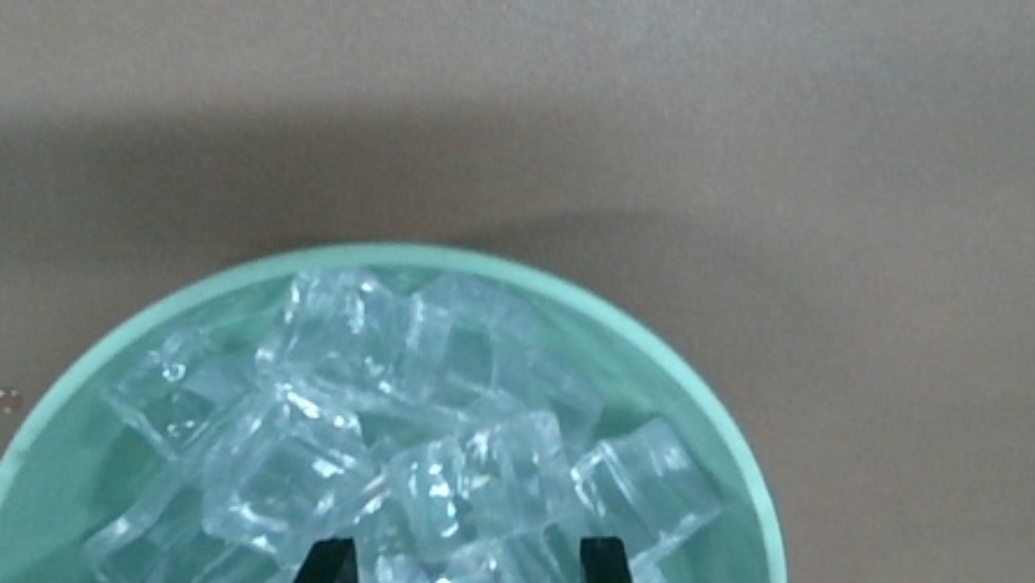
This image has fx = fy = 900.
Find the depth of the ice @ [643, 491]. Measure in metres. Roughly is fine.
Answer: Estimated at 0.17 metres.
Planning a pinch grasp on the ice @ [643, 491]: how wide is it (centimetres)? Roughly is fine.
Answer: It's about 2 centimetres across.
